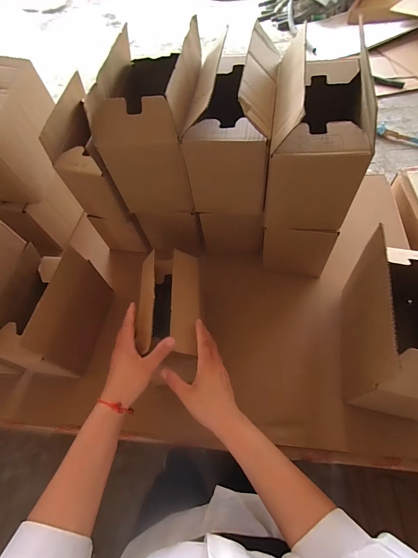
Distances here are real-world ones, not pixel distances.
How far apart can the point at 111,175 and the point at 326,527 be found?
0.560 metres

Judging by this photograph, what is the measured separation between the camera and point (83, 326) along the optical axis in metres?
0.576

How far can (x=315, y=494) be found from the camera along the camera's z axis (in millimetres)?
334

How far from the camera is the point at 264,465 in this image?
0.345 meters

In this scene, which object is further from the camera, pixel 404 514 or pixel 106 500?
pixel 106 500

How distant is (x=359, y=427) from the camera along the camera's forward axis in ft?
1.598

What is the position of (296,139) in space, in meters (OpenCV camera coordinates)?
(0.119, -0.191, 0.390)

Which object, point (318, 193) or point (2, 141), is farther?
point (2, 141)

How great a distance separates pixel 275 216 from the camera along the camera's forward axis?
1.657ft

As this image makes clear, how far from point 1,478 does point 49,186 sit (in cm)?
128.8

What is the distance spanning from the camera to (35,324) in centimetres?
45.4

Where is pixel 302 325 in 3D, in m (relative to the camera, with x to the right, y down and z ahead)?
(0.184, 0.091, 0.560)

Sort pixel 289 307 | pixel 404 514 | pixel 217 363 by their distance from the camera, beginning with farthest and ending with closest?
pixel 404 514
pixel 289 307
pixel 217 363

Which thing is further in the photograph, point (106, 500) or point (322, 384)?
point (106, 500)

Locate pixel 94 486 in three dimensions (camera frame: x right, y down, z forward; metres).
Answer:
(-0.133, 0.239, 0.331)

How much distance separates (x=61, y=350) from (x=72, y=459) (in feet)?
0.745

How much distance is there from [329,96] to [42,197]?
0.589 meters

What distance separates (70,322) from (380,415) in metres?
0.582

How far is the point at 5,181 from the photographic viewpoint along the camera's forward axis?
21.75 inches

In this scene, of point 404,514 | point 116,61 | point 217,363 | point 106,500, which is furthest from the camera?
point 106,500

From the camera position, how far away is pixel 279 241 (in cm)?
55.5

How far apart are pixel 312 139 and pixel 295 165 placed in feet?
0.127

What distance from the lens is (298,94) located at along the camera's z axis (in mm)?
362
